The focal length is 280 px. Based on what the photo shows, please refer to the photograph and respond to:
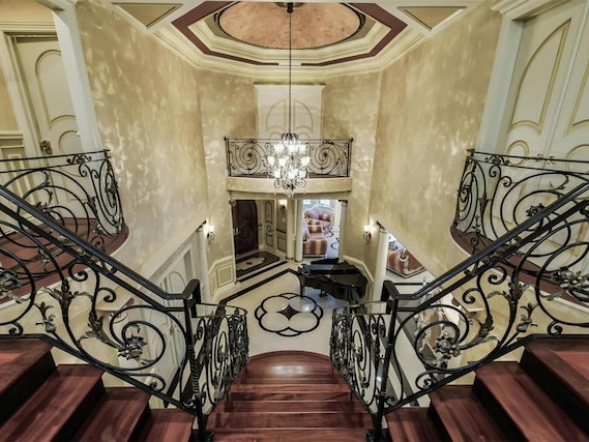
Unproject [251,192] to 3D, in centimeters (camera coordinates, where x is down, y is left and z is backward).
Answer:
(-68, 101, -662)

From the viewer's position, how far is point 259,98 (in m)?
6.73

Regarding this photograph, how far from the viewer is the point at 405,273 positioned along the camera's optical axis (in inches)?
344

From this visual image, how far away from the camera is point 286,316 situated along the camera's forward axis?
6.73 m

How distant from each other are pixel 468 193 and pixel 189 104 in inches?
201

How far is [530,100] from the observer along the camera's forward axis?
260cm

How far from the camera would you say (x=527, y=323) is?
1.45m

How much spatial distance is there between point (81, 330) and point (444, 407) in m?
3.10

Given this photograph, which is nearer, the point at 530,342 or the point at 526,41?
the point at 530,342

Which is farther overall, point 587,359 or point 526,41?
point 526,41

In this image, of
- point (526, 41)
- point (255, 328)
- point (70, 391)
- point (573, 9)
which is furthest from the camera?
point (255, 328)

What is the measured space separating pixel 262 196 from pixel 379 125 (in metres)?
3.09

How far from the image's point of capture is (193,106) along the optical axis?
5.72 m

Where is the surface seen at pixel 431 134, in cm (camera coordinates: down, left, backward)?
(-127, -200, -406)

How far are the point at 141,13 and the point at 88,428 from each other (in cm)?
420

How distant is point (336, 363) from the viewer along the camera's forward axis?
3784 millimetres

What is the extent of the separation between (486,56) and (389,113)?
2761 mm

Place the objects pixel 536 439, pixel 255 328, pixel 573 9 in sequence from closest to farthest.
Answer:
1. pixel 536 439
2. pixel 573 9
3. pixel 255 328

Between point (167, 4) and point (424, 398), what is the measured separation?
6763mm

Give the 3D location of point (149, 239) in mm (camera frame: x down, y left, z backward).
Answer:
(270, 2099, -4144)

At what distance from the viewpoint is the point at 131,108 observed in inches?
146

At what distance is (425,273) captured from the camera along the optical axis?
850cm

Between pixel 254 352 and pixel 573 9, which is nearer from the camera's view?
pixel 573 9
